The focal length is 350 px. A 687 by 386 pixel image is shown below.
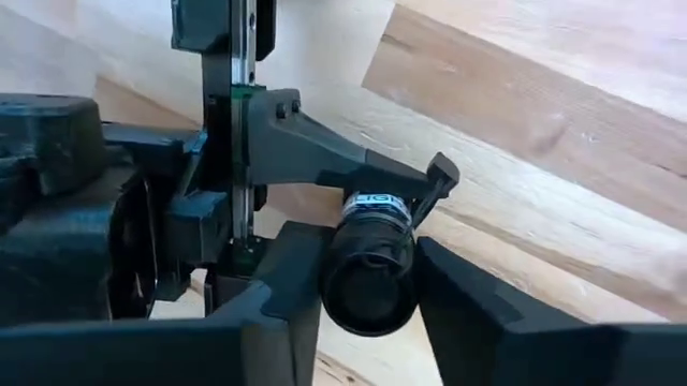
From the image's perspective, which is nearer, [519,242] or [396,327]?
[396,327]

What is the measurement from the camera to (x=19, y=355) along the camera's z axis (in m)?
0.04

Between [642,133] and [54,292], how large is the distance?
0.746 feet

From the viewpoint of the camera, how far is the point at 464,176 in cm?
18.7

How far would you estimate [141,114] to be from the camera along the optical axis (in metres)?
0.22

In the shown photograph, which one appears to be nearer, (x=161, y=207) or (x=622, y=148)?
(x=161, y=207)

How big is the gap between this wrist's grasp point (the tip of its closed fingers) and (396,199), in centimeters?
2.6

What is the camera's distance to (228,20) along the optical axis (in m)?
0.10

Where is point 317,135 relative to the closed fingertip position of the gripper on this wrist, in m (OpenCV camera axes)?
(-0.020, -0.040, 0.022)

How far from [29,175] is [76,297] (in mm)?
29

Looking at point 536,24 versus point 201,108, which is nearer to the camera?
point 536,24

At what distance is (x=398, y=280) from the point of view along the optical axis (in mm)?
90

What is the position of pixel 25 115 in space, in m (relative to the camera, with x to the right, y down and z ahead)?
(-0.070, -0.017, 0.076)

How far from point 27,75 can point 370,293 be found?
0.28m

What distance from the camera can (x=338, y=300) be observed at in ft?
0.30

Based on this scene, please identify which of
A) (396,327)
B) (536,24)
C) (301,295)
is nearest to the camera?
(301,295)

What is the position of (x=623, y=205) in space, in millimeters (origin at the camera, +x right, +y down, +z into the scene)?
(139, 6, 173)

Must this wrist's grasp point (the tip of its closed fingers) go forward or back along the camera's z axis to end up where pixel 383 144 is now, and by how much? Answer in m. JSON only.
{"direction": "forward", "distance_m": 0.083}

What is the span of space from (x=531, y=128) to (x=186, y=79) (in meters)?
0.19

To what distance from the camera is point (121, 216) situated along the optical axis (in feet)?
0.30

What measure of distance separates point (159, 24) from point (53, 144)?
156mm

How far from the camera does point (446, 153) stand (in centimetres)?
18.5

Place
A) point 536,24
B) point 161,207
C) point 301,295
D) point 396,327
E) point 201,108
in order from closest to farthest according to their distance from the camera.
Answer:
point 301,295 → point 396,327 → point 161,207 → point 536,24 → point 201,108

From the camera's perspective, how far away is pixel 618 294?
184 millimetres

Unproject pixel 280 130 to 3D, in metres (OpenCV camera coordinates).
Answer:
(-0.021, -0.022, 0.119)

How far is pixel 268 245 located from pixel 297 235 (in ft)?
0.04

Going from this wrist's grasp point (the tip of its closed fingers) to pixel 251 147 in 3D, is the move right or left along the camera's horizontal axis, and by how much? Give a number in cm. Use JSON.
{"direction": "left", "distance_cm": 4.2}
